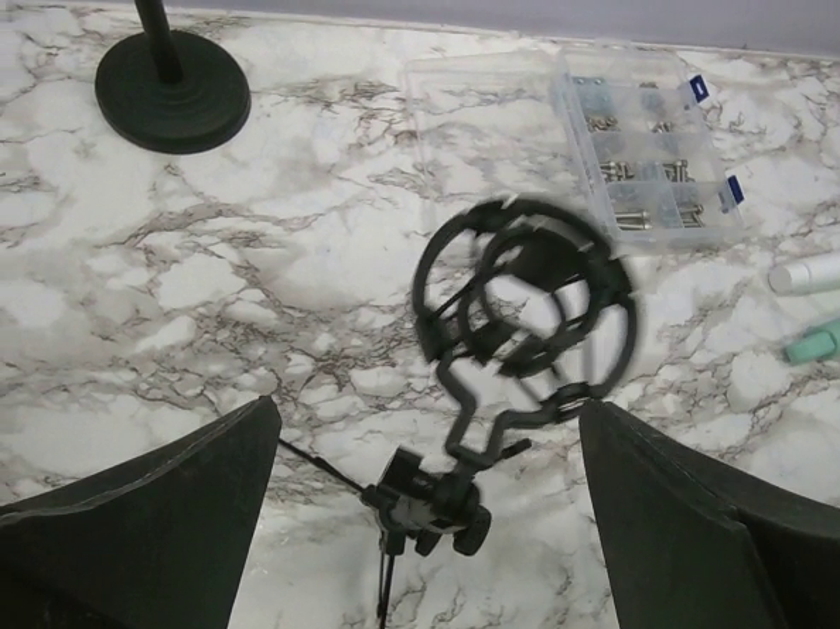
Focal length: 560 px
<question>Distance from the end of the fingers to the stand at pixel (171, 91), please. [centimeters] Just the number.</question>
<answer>40.0</answer>
